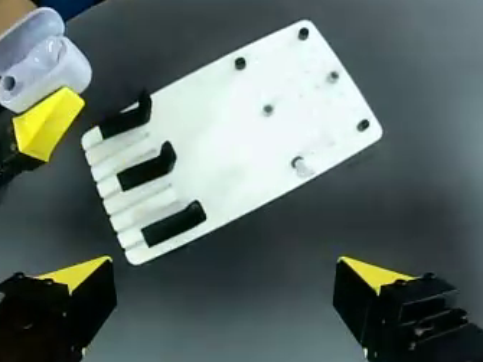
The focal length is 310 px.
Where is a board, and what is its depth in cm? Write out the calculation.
Pixel: (253, 110)
Edge pixels: (192, 72), (260, 205)
Size in pixels = sqrt((260 - 192)**2 + (205 - 72)**2) = 149 px
Actual size ~ 16.0 cm
Depth = focal length * actual size / size in pixels = 310 * 16.0 / 149 = 33.3 cm
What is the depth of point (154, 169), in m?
0.29
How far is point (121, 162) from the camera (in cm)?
31.3
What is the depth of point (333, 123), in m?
0.30
